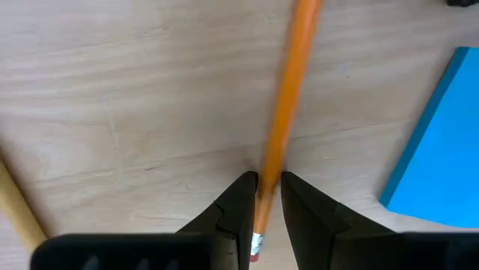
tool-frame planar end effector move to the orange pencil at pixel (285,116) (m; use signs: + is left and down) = (-0.004, -0.035)
